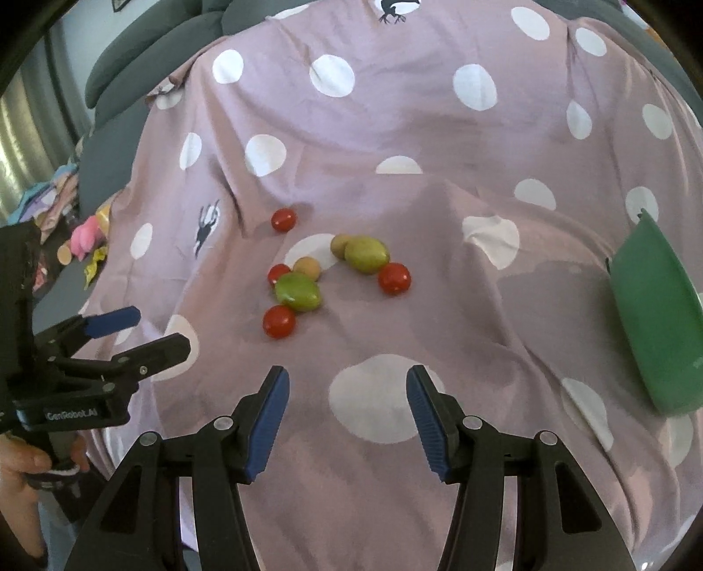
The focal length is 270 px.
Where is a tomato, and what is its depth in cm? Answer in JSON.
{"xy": [279, 319], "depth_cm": 21.7}
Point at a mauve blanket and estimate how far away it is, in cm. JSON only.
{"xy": [501, 141], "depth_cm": 29.9}
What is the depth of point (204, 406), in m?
0.164
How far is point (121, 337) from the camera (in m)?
0.270
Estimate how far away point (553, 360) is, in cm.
16.2
